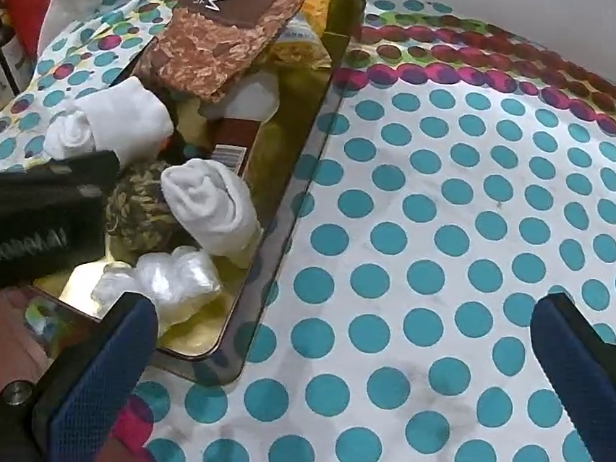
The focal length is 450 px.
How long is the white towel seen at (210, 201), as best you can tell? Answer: 0.063 meters
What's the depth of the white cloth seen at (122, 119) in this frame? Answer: 0.231 meters
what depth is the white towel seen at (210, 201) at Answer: 0.218 meters
